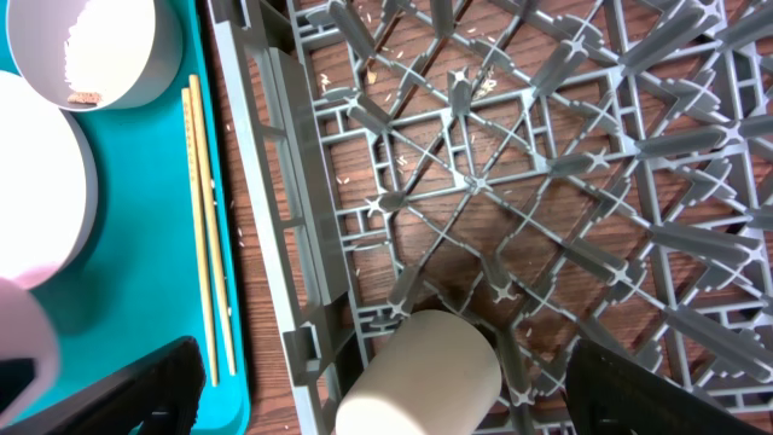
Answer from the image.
So how far away from us is the cup at (422,375) in this picture (millimeters)? Roughly is fine.
Answer:
197 millimetres.
Horizontal alignment with the cup at (422,375) requires moving which way, left or right?
Answer:
Right.
vertical distance from gripper axis to the cup at (422,375) (end-effector frame) (millimeters)? Roughly is fine.
Answer:
Down: 83 millimetres.
